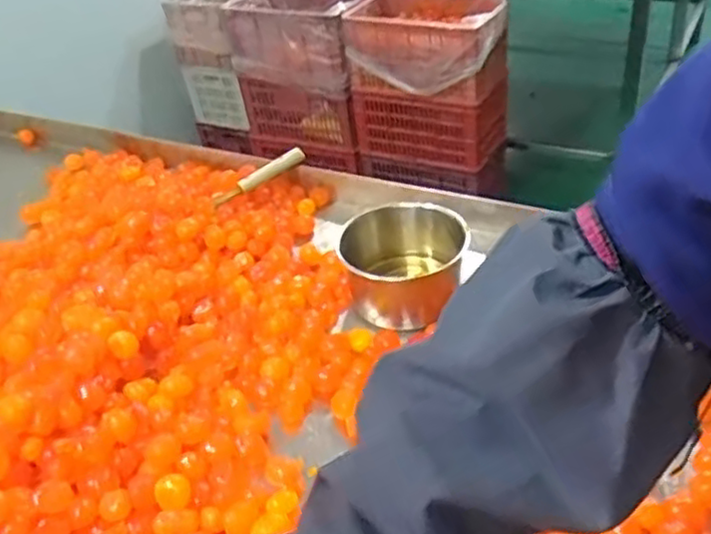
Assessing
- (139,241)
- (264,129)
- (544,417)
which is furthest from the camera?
(264,129)

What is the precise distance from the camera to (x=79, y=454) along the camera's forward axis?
0.632m

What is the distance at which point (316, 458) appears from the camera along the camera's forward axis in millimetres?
655

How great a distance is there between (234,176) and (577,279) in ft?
2.685

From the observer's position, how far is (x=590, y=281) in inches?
11.09

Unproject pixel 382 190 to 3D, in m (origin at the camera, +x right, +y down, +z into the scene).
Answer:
(0.039, -0.110, 0.997)

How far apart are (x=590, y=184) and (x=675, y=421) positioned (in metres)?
2.114

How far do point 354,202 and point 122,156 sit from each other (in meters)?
0.434

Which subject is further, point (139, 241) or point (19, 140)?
point (19, 140)

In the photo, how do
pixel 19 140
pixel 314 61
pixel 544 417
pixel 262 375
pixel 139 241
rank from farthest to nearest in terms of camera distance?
1. pixel 314 61
2. pixel 19 140
3. pixel 139 241
4. pixel 262 375
5. pixel 544 417

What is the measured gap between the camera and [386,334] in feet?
2.510

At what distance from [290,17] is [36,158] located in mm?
1063

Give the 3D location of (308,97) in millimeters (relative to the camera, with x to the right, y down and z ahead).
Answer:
(-157, -574, 2369)

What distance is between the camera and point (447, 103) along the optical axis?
214.6 cm

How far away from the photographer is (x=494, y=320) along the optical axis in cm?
30.5

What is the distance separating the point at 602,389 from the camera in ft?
0.938

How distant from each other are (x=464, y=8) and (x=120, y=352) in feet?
5.667

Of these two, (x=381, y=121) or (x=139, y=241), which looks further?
(x=381, y=121)

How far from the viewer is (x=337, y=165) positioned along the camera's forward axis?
8.205ft

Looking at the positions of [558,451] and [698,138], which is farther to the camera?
[558,451]

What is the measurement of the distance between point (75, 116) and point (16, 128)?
1447 mm

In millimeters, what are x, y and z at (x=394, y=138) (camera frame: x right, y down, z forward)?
(132, -434, 2340)

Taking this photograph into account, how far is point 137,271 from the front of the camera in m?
0.859
